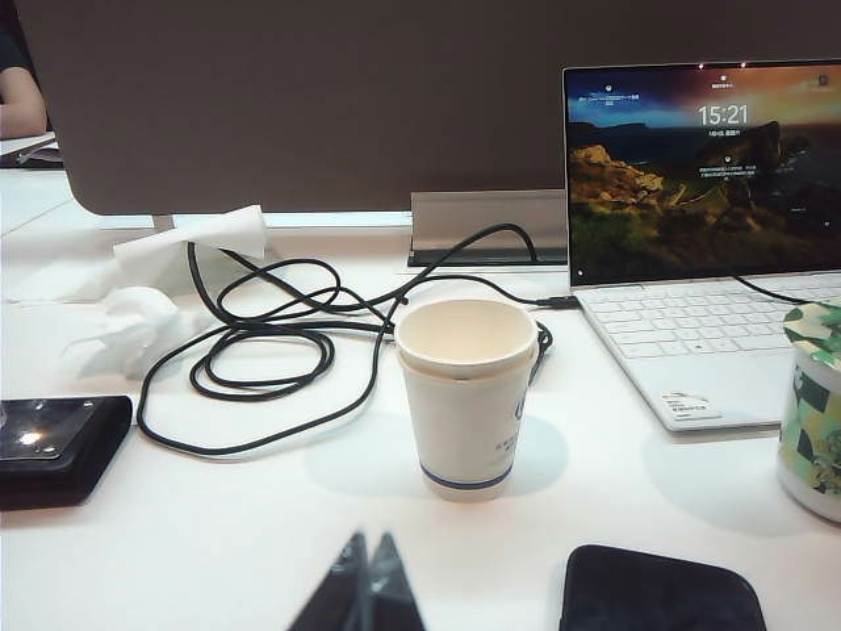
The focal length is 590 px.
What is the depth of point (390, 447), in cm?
36.7
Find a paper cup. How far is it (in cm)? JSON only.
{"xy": [467, 395], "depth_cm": 28.2}
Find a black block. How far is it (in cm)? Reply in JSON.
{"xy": [53, 447], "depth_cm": 33.7}
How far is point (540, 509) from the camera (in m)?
0.32
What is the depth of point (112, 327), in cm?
51.0
